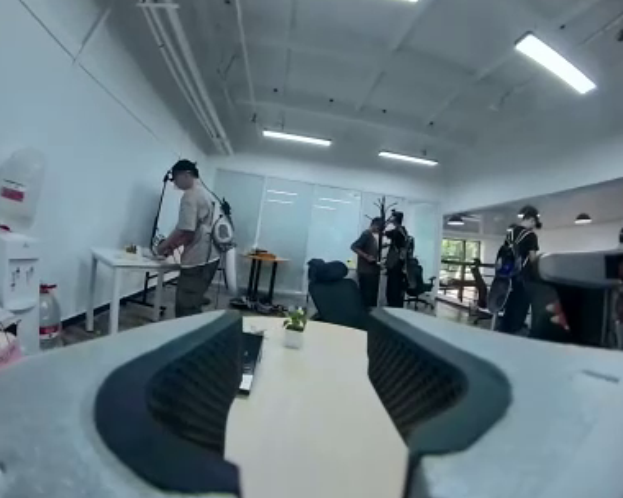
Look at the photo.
> How far does the surface at column 346, row 239 lie from the point of view of this shot in metres? Round it. Reply in plain English.
Its depth is about 5.3m.
> Is the surface at column 345, row 125 nearer the camera than the surface at column 122, row 233, or is it the reverse? Reply in plain English.
Closer: the surface at column 122, row 233
> distance the surface at column 151, row 292 and the surface at column 122, row 233
Answer in metres. Round it. Reply in plain English.
I'd say 1.2m.
